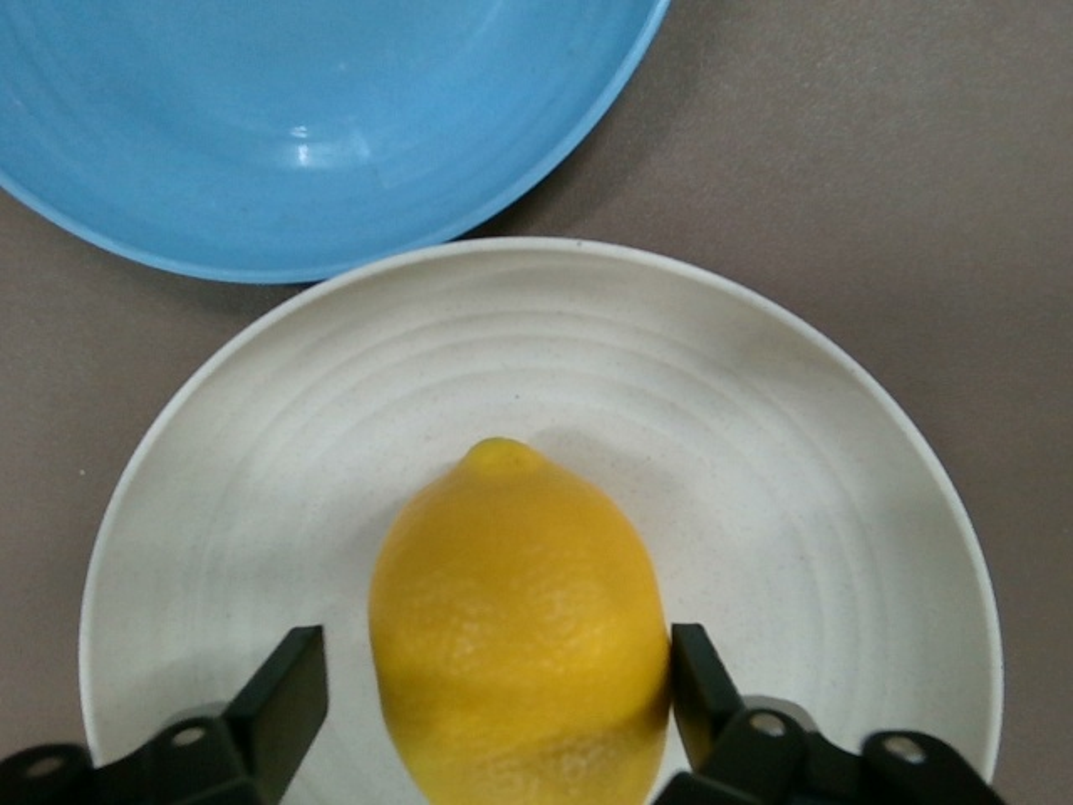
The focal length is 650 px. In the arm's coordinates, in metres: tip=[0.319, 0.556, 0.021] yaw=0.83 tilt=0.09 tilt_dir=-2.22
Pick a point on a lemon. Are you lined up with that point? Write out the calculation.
Lemon: at (517, 623)
Going straight down, the gripper lands at: (498, 641)
Gap right in the image ~ 0.010 m
Gap up in the image ~ 0.024 m
Image right, in the arm's axes = (cos(yaw), sin(yaw)) = (cos(0.83), sin(0.83)) = (0.675, 0.738)
Image up, in the arm's axes = (-sin(yaw), cos(yaw)) = (-0.738, 0.675)
Move = gap right * image right + gap up * image up = 0.010 * (0.675, 0.738) + 0.024 * (-0.738, 0.675) = (-0.011, 0.024) m
New position = tip + move = (0.319, 0.556) + (-0.011, 0.024) = (0.308, 0.580) m
Length of the move = sqrt((-0.011)**2 + 0.024**2) = 0.026 m
Lined up (within 0.02 m)? 0.026 >= 0.02, so no
